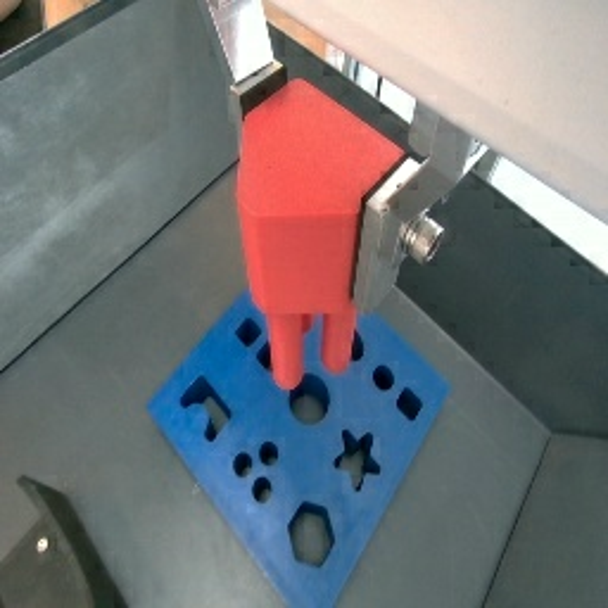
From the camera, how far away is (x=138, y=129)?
0.509m

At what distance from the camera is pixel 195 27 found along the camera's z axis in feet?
1.780

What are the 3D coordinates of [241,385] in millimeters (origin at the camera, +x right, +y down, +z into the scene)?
(-59, 65, 394)

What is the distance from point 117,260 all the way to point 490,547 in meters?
0.519

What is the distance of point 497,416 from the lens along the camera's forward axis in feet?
1.434

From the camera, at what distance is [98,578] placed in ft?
1.106

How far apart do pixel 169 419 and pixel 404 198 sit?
335 millimetres

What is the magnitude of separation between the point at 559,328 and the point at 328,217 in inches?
14.78

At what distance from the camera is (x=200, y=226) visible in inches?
21.22

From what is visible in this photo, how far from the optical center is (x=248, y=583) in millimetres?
366

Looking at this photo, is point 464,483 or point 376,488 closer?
point 376,488

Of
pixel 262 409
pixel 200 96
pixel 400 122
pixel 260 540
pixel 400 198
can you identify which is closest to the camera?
pixel 400 198

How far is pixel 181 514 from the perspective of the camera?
1.277ft

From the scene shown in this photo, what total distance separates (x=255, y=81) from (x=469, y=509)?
39.9cm

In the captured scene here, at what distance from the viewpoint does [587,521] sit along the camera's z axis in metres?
0.351

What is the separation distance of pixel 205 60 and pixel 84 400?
395 mm

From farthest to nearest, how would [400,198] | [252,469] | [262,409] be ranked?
[262,409] → [252,469] → [400,198]

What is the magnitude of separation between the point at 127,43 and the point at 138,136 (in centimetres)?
9.2

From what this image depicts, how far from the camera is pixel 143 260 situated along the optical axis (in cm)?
51.4

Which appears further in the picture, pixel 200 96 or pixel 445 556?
pixel 200 96

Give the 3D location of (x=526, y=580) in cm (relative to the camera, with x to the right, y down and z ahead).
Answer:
(21.8, 19.8, 35.0)

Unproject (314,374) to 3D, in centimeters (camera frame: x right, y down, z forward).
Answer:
(1.9, 5.7, 40.1)
